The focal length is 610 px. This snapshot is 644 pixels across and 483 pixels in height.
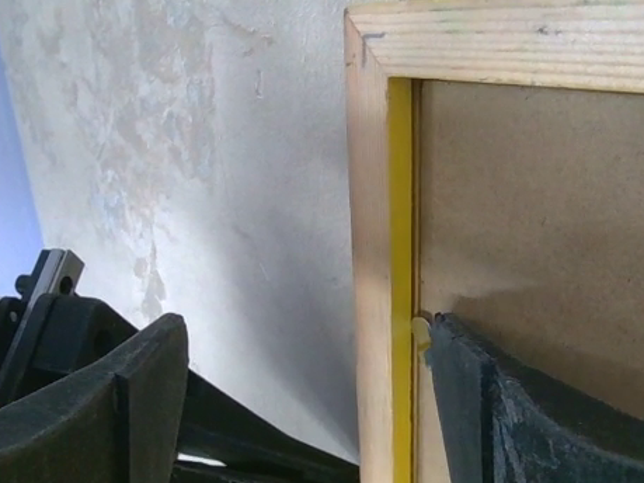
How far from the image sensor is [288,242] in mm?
221

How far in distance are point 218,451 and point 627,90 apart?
0.144m

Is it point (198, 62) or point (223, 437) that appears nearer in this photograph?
point (223, 437)

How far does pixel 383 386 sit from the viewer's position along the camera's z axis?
168 millimetres

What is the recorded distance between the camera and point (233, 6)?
0.211 metres

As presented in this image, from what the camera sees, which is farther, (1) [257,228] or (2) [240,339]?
(2) [240,339]

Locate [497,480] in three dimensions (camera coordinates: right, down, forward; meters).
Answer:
(0.027, 0.038, 0.094)

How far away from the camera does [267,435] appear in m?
0.189

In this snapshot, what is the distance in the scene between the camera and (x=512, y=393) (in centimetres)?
9.2

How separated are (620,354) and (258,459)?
0.112 m

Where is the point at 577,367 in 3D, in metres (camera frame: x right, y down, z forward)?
(0.054, 0.027, 0.129)

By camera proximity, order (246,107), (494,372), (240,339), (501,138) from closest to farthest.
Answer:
(494,372), (501,138), (246,107), (240,339)

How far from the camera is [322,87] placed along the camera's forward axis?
0.601 feet

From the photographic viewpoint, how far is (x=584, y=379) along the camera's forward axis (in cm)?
12.8

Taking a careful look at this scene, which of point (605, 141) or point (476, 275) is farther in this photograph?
point (476, 275)

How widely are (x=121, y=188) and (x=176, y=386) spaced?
250mm

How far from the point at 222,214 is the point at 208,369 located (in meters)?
0.103

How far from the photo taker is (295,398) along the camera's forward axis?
0.813 ft

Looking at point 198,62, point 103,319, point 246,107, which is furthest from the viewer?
point 198,62

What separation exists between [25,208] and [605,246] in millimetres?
605

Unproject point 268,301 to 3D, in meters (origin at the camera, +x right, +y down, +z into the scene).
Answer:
(-0.022, 0.024, 0.245)

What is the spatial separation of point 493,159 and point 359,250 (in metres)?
0.044

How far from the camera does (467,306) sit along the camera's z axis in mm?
150
